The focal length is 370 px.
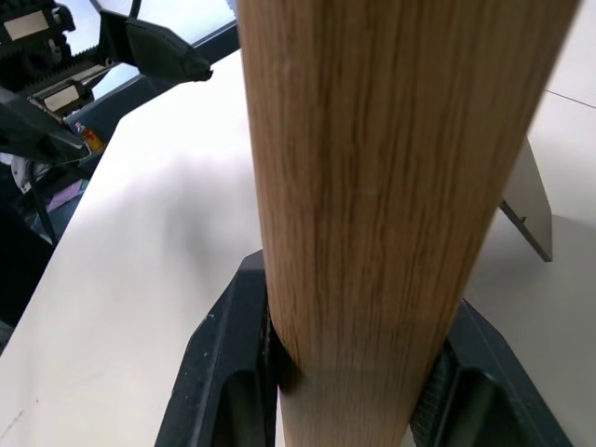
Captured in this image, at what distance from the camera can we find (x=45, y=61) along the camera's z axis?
179 millimetres

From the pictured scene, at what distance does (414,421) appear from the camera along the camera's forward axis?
70 millimetres

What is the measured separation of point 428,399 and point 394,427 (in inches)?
0.47

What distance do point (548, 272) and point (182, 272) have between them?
0.196 meters

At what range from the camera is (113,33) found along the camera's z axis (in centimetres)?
18.0

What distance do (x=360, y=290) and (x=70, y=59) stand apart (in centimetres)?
20.6

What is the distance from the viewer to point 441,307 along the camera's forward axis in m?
0.054

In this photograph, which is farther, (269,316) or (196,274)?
(196,274)

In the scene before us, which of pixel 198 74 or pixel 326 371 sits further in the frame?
pixel 198 74

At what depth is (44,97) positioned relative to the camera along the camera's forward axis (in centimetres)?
17.9

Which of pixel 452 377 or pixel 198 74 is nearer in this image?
pixel 452 377

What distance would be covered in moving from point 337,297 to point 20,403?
0.847ft

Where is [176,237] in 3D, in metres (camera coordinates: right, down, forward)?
(-0.087, 0.011, 0.273)

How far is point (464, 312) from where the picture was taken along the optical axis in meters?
0.069

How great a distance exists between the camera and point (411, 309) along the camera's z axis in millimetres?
54

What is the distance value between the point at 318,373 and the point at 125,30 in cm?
18.6

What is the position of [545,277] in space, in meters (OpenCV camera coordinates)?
(0.090, 0.019, 0.130)

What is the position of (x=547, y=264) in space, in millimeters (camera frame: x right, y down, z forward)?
(93, 15, 133)

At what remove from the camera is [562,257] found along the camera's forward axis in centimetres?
13.3

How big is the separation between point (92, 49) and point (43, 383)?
200 millimetres

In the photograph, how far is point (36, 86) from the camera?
0.176 m
